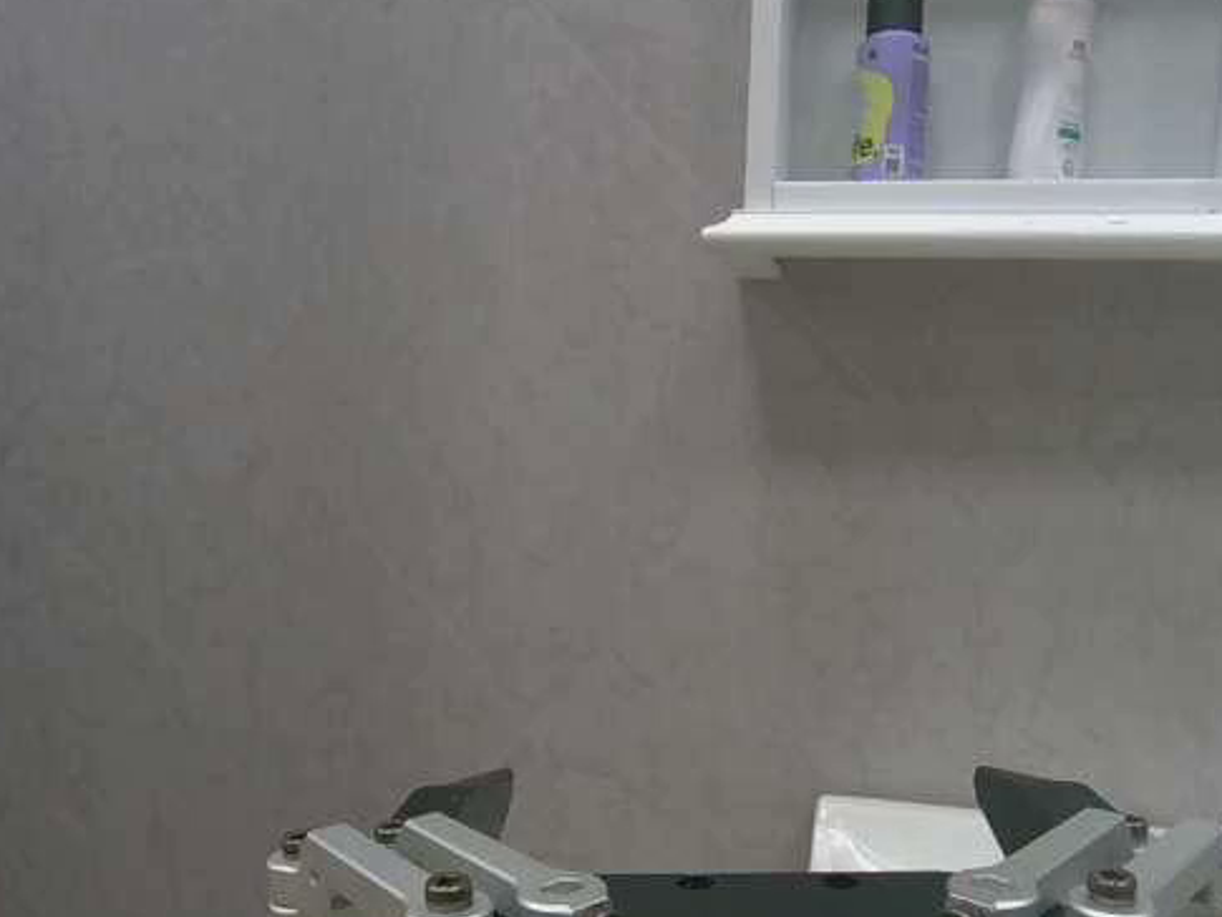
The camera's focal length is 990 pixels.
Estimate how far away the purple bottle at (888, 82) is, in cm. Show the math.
Actual span: about 4.2 cm
Edges: (859, 82), (929, 84)
Span in pixels = sqrt((929 - 859)^2 + (84 - 82)^2) = 70 px
Distance = focal length * actual span / span in pixels = 990 * 4.2 / 70 = 59.4 cm
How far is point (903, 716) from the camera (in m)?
0.695
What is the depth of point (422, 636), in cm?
76.2
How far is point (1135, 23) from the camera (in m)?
0.609
